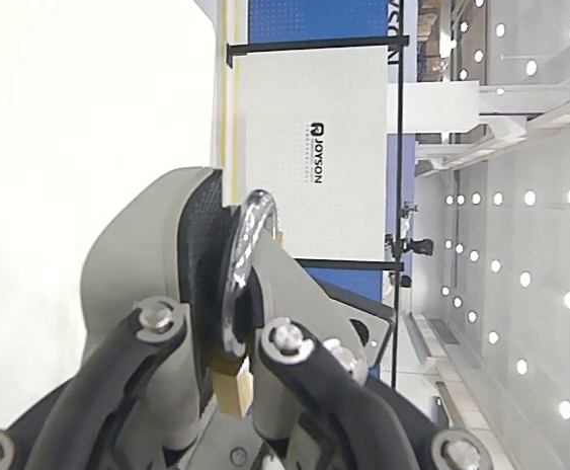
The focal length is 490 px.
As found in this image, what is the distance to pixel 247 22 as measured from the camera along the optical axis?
319.5cm

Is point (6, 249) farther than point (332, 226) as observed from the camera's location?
No

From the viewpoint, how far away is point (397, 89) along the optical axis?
10.161ft

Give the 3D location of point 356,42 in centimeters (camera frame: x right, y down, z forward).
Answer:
(45.6, -122.4, 308.9)

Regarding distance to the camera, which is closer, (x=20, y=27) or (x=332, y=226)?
(x=20, y=27)

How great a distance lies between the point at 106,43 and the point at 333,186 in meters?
2.827

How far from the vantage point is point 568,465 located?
18.992ft

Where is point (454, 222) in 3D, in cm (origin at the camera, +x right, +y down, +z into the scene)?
(240.5, -18.4, 718.0)

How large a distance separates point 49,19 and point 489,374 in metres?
7.607

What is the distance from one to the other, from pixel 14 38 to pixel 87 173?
11.8 cm

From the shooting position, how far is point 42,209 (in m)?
0.313

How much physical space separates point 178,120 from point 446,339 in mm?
7371

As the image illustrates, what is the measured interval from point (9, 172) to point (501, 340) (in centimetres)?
749.0

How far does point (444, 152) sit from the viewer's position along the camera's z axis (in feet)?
22.148

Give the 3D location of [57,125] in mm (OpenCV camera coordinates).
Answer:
(-159, -77, 322)

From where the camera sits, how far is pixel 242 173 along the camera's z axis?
3.267 metres

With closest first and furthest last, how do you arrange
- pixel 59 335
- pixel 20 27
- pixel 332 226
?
pixel 20 27
pixel 59 335
pixel 332 226

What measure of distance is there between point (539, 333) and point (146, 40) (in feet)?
22.104

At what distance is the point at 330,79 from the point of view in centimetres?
312.6

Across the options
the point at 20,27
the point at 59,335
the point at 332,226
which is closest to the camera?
the point at 20,27

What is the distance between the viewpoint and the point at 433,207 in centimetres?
720.7

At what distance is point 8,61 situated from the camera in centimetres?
27.0
